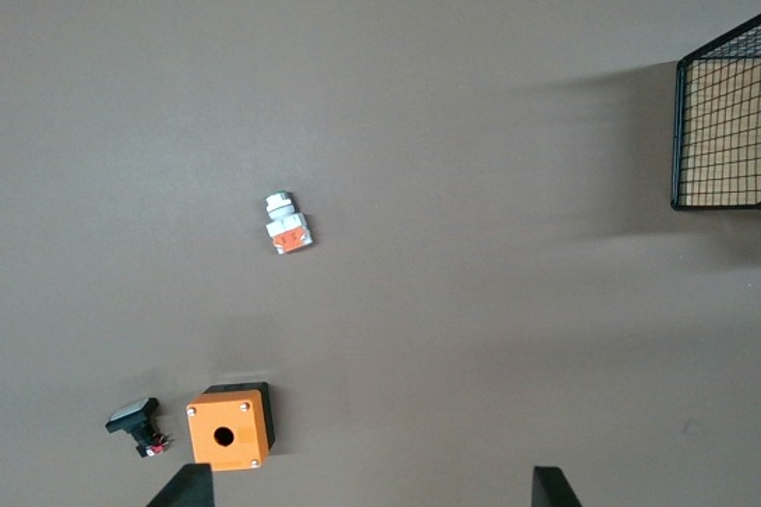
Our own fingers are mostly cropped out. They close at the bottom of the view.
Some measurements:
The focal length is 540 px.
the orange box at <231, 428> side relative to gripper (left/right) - Left.
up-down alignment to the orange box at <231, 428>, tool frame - 117 millimeters down.
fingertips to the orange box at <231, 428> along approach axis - 397 millimeters.
